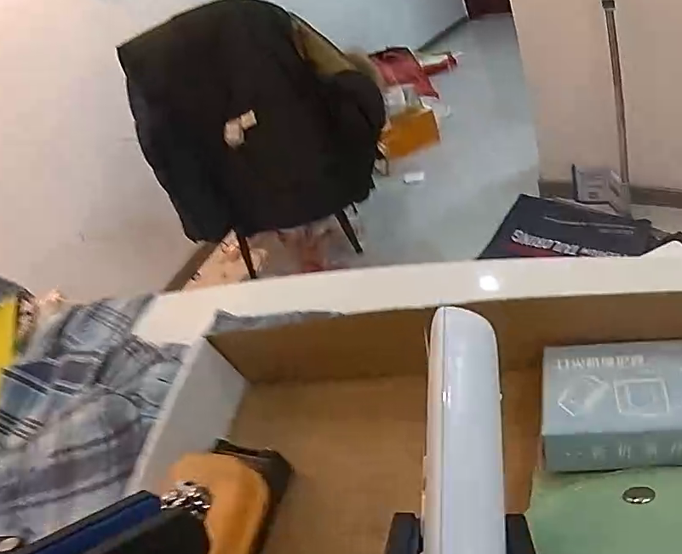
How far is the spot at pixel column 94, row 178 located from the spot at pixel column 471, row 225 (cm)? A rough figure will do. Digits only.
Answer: 129
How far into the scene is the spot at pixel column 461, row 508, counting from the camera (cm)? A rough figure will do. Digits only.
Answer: 9
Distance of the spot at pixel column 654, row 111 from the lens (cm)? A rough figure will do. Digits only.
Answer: 115
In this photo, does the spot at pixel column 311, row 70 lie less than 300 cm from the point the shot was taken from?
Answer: Yes.
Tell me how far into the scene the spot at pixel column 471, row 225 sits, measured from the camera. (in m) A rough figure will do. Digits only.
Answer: 1.60
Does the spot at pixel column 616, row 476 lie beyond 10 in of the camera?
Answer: No.
